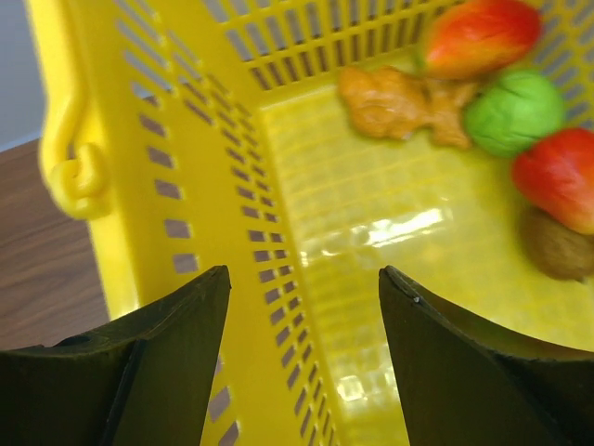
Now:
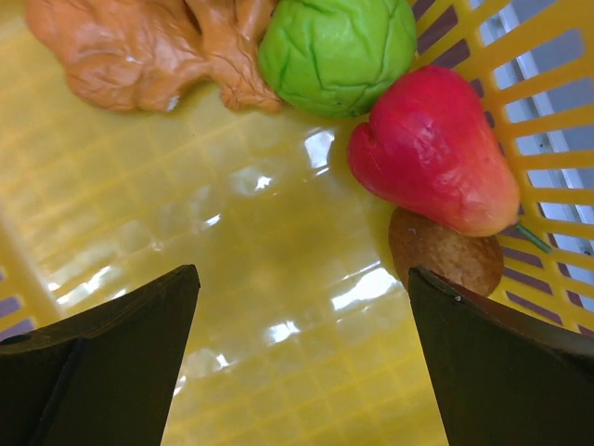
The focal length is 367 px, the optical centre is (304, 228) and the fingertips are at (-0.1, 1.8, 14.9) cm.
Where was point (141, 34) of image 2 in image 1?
[399, 98]
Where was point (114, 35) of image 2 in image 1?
[384, 97]
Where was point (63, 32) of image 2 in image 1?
[358, 92]
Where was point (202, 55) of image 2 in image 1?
[429, 113]
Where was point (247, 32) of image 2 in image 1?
[457, 104]
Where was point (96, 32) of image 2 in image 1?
[375, 94]
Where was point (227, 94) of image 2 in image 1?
[439, 135]
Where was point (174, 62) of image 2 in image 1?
[415, 114]
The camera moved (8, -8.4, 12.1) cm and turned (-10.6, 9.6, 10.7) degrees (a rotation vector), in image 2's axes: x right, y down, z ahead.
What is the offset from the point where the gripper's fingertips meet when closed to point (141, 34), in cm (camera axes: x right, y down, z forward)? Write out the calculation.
Same point in image 1: (399, 98)
Lens distortion: small
With the camera's turn undone = (399, 98) rotated by (10.6, -9.6, -10.7) degrees = (308, 9)
Disparity in x = 308 − 141 = 167 px
Pixels from centre = 308 − 304 = 4 px
Depth = (focal length × move right − pixels from centre × move ahead) / disparity = (367 × 8 − 4 × 12.1) / 167 = (2936 − 48.4) / 167 = 2887.6 / 167 = 17.3 cm
Right of the camera ≈ -7.8 cm
Down from the camera ≈ -9.3 cm
From the fingertips = (right, down, depth) − fingertips = (-7.8, -9.3, 17.3) − (-0.1, 1.8, 14.9) = (-7.7, -11.1, 2.4) cm
Is that point where the fingertips would close? no
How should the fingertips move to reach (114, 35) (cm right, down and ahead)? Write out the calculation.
Same point in image 1: (384, 97)
Lens distortion: small
With the camera's turn undone = (384, 97) rotated by (10.6, -9.6, -10.7) degrees = (292, 9)
Disparity in x = 292 − 114 = 178 px
Pixels from centre = 292 − 304 = -12 px
Depth = (focal length × move right − pixels from centre × move ahead) / disparity = (367 × 8 − (-12) × 12.1) / 178 = (2936 − (-145.2)) / 178 = 3081.2 / 178 = 17.3 cm
Right of the camera ≈ -9.1 cm
Down from the camera ≈ -9.2 cm
From the fingertips = (right, down, depth) − fingertips = (-9.1, -9.2, 17.3) − (-0.1, 1.8, 14.9) = (-9.0, -11.0, 2.4) cm
Is that point where the fingertips would close? no
